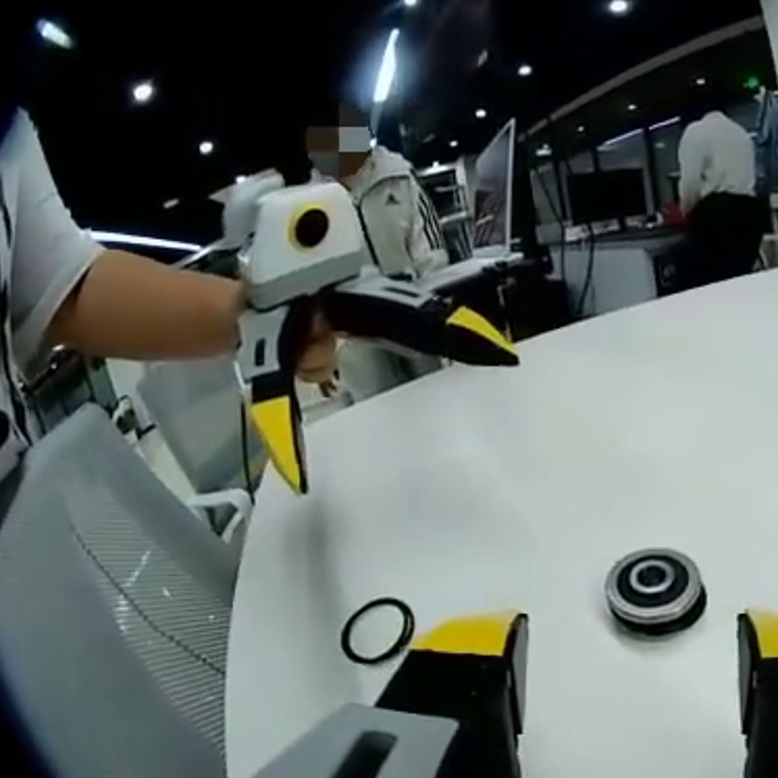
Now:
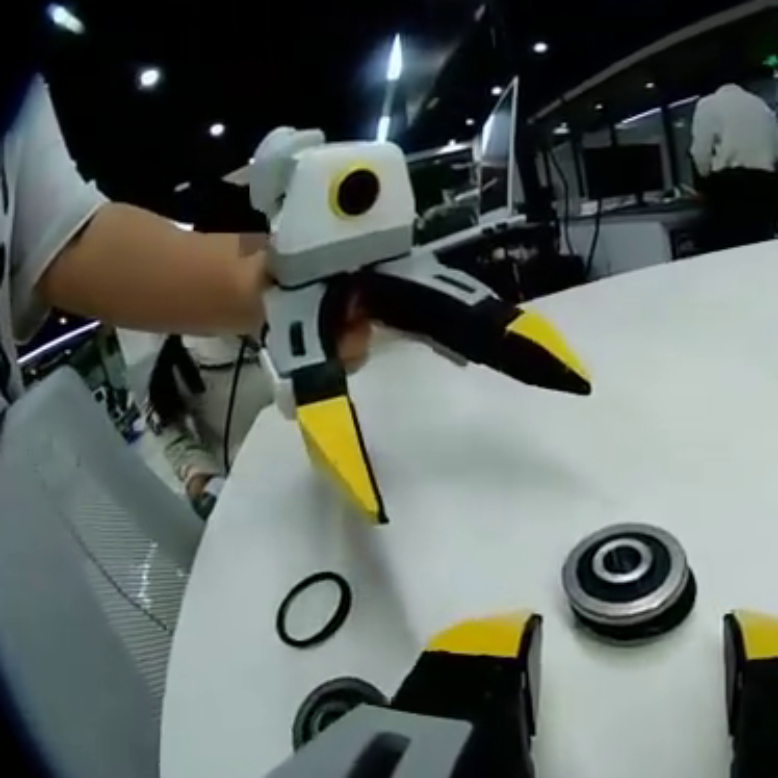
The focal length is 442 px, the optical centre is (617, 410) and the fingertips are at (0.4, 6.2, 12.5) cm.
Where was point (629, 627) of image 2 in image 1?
[655, 625]
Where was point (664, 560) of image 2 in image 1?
[683, 577]
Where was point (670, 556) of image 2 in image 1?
[688, 573]
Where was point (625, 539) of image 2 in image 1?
[653, 560]
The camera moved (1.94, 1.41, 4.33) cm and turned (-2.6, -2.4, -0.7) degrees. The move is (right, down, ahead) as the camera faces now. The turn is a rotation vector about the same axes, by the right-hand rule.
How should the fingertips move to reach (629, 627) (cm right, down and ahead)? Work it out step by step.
In image 1: (655, 625)
Lens distortion: too large to triangulate
Depth by eye: about 12.2 cm
Right of the camera: about 0.4 cm
Down from the camera: about 6.5 cm
Offset = (right, down, depth) - fingertips = (0.4, 6.5, 12.2) - (0.4, 6.2, 12.5) = (0.0, 0.3, -0.3) cm
Between the fingers? yes
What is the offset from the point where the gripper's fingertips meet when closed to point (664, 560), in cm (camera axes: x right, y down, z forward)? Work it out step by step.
In image 1: (683, 577)
Lens distortion: too large to triangulate
Depth by eye: about 13.6 cm
Right of the camera: about 1.5 cm
Down from the camera: about 4.8 cm
Offset = (right, down, depth) - fingertips = (1.5, 4.8, 13.6) - (0.4, 6.2, 12.5) = (1.1, -1.4, 1.1) cm
Between the fingers? maybe
